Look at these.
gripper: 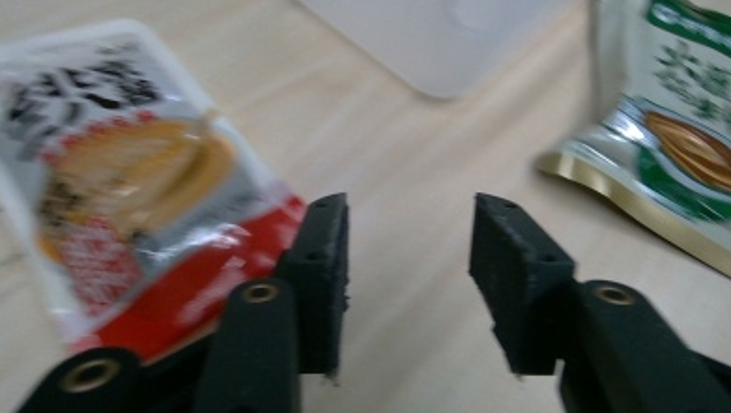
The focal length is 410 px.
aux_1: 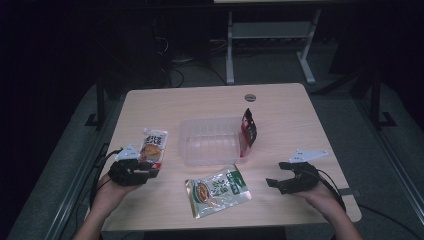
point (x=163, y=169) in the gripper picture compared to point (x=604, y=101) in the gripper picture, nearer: point (x=163, y=169) in the gripper picture
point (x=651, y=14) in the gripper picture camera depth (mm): 227
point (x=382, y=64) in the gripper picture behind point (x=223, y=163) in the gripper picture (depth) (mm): 42
